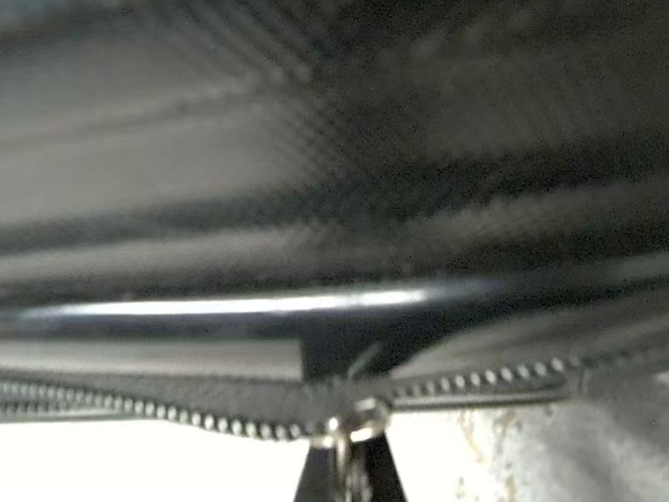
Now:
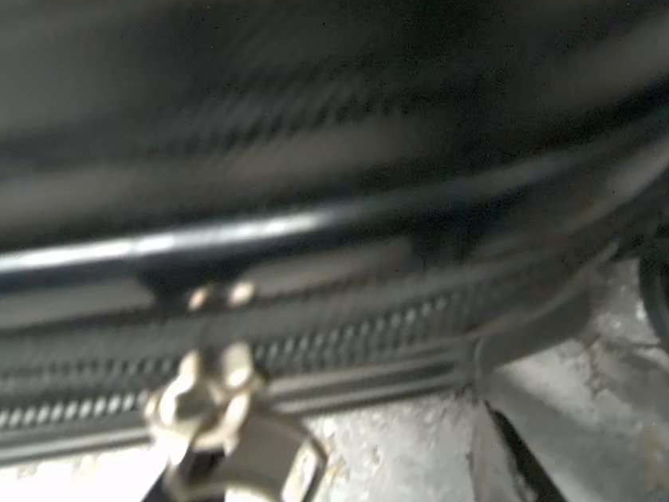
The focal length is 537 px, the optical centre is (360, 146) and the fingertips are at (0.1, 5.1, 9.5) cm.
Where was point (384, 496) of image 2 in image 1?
[562, 448]
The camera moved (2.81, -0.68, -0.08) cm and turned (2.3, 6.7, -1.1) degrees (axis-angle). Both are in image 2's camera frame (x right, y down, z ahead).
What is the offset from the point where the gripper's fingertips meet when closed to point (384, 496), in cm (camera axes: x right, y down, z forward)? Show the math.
Match in image 1: (562, 448)
Lens distortion: small
Corrected for the turn = (562, 448) rotated by (-2.3, -6.7, 1.1) degrees = (491, 469)
Shift in x = 491 - 384 = 107 px
Pixels from centre = 491 - 360 = 131 px
Depth = (focal length * move right - pixels from centre * move ahead) / shift = (537 * 2.81 - 131 * (-0.08)) / 107 = (1508.97 - (-10.48)) / 107 = 1519.45 / 107 = 14.2 cm
Right of the camera: about 0.6 cm
Down from the camera: about 8.7 cm
Offset = (right, down, depth) - fingertips = (0.6, 8.7, 14.2) - (0.1, 5.1, 9.5) = (0.5, 3.6, 4.7) cm
Would closing now pinch that exact spot? no
